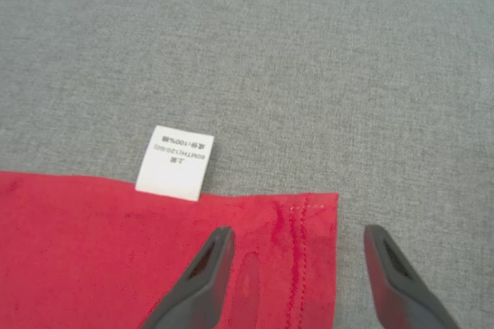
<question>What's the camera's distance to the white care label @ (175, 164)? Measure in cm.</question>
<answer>14.2 cm.</answer>
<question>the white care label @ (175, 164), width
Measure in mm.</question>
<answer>29 mm.</answer>
